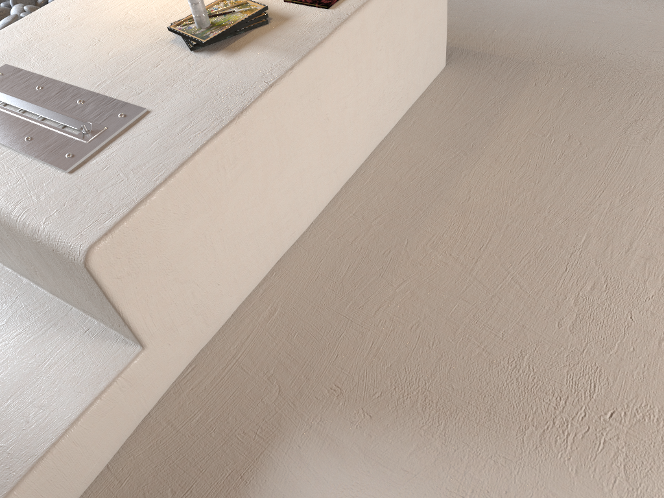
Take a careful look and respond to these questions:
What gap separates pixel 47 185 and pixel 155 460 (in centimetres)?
79

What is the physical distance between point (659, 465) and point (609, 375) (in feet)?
0.81

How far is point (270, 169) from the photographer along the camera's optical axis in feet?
5.81

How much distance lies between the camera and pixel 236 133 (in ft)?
5.19

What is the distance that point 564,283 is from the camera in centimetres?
176

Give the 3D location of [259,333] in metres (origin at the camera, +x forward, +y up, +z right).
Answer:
(1.79, -0.27, -0.23)

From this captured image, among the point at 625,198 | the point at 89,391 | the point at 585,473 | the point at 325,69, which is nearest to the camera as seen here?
the point at 585,473

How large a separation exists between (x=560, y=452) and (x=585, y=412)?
0.13 meters

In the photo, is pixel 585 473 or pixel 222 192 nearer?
pixel 585 473

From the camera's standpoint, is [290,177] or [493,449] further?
[290,177]

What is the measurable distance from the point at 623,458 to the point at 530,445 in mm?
214

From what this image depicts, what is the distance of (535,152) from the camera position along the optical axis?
7.12 feet

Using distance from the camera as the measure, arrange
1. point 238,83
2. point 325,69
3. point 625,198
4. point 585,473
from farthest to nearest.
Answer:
point 625,198 > point 325,69 > point 238,83 > point 585,473

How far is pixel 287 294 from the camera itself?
1880 millimetres

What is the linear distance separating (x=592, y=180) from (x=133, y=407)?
1.68 meters

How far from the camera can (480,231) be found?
1.95 metres

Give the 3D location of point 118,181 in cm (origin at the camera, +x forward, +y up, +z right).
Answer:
(146, 17, -54)

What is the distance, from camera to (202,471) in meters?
1.52

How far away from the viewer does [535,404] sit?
1.52m

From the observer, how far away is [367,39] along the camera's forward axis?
6.51 feet

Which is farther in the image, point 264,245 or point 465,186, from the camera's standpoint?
point 465,186

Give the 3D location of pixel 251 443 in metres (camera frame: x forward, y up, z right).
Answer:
(1.55, -0.53, -0.22)

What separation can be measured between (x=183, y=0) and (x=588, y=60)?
5.66ft
